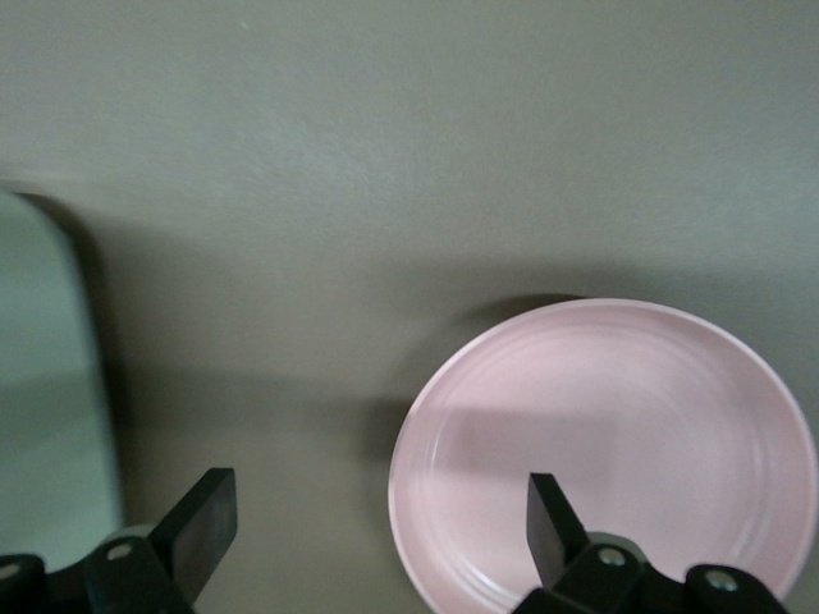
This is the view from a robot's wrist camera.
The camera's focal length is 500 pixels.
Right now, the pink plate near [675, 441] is 6.7 inches from the gripper tips.
